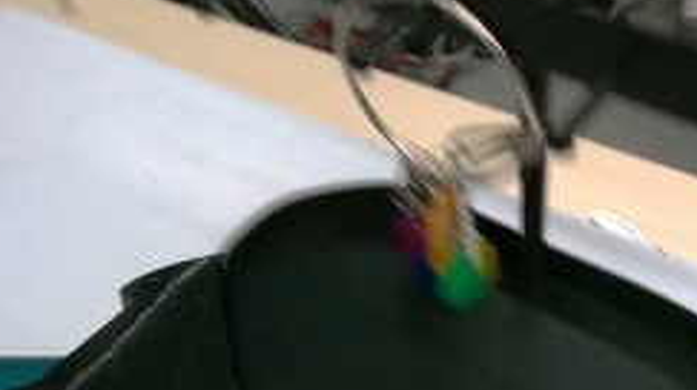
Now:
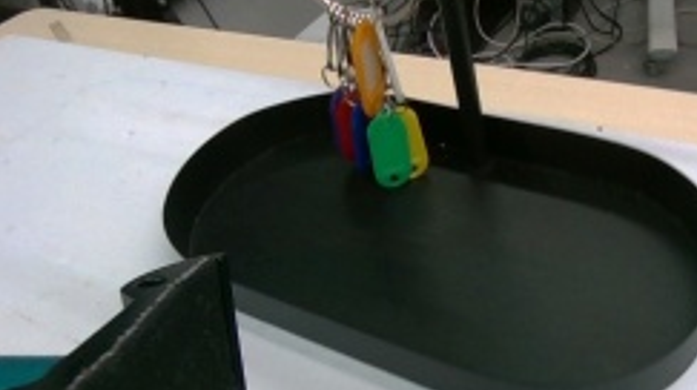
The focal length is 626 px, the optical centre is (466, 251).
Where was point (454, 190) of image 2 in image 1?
[503, 316]
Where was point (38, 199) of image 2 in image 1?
[50, 255]
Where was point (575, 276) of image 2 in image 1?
out of view
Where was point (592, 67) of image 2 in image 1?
[622, 23]
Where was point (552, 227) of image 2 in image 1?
[605, 383]
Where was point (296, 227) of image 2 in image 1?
[332, 341]
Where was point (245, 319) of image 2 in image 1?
out of view
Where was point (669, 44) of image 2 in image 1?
out of view
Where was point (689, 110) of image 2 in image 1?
out of view
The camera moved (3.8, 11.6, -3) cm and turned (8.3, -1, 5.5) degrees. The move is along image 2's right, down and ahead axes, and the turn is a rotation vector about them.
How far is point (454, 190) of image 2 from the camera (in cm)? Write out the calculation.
Match in image 1: (503, 316)
Lens distortion: small
Corrected for the turn = (503, 316) rotated by (-8.3, 1, -5.5) degrees = (526, 405)
Shift in y = 405 - 190 = 215 px
Pixels from centre = 405 - 251 = 154 px
Depth = (focal length * move down - pixels from centre * move ahead) / shift = (626 * 11.6 - 154 * (-3)) / 215 = (7261.6 - (-462)) / 215 = 7723.6 / 215 = 35.9 cm
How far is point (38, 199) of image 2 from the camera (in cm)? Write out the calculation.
Match in image 1: (50, 255)
Lens distortion: small
Corrected for the turn = (50, 255) rotated by (-8.3, 1, -5.5) degrees = (66, 386)
Shift in y = 386 - 199 = 187 px
Pixels from centre = 386 - 251 = 135 px
Depth = (focal length * move down - pixels from centre * move ahead) / shift = (626 * 11.6 - 135 * (-3)) / 187 = (7261.6 - (-405)) / 187 = 7666.6 / 187 = 41.0 cm
